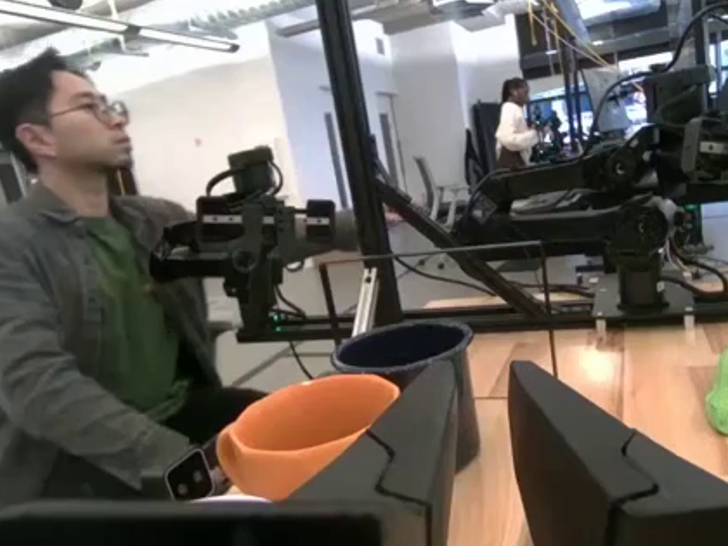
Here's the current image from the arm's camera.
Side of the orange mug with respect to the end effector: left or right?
left
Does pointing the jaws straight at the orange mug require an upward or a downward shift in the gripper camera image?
down
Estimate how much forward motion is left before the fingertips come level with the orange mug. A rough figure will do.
roughly 19 centimetres
